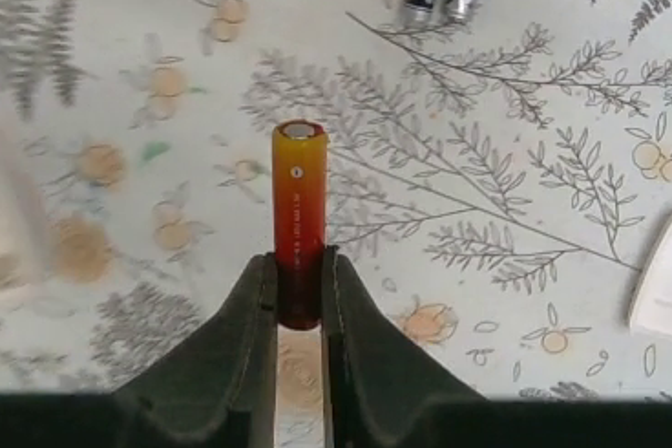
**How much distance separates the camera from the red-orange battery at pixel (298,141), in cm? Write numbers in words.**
Thirteen centimetres.

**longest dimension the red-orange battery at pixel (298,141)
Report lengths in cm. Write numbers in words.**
Four centimetres.

